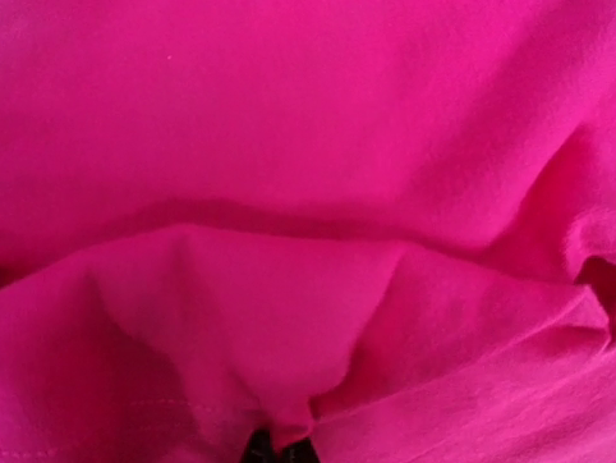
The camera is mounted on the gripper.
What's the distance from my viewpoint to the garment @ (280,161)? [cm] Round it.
8
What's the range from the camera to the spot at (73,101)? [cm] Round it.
8
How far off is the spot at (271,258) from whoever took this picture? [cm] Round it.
8
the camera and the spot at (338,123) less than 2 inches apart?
No.
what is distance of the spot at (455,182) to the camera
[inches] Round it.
3
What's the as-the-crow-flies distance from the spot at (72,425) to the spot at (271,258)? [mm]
48
